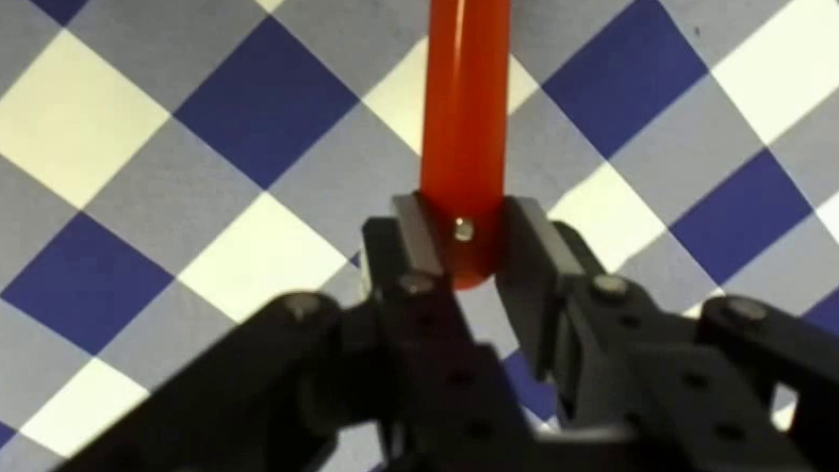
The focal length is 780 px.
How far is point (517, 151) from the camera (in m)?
0.257
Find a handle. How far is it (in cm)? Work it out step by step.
Position in the image: (470, 55)
Edges: (428, 32), (510, 35)
Size in the image = sqrt((510 - 428)^2 + (35 - 32)^2) = 82 px
Physical size ≈ 1.6 cm
Distance from the camera = focal length * physical size / size in the image = 780 * 1.6 / 82 = 15.2 cm
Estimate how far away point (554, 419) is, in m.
0.129
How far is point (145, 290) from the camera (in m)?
0.260
